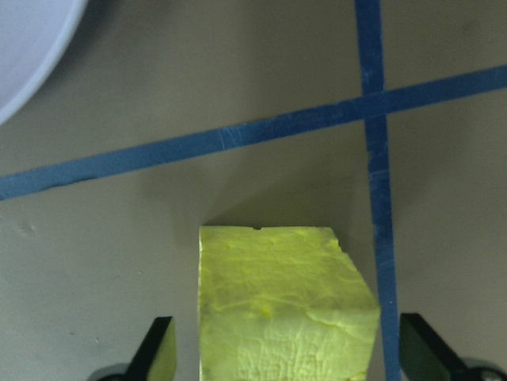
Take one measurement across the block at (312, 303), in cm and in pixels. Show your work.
Physical size ≈ 5.9 cm
Opposite edges: (199, 303), (377, 303)
Size in pixels = 377 − 199 = 178 px
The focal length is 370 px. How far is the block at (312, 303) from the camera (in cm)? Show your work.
Depth = focal length × physical size / size in pixels = 370 × 5.9 / 178 = 12.3 cm
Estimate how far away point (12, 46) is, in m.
0.124
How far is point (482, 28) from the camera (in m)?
0.149
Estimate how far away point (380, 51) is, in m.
0.148
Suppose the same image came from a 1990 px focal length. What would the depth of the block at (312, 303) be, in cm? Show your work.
Depth = focal length × physical size / size in pixels = 1990 × 5.9 / 178 = 66.0 cm
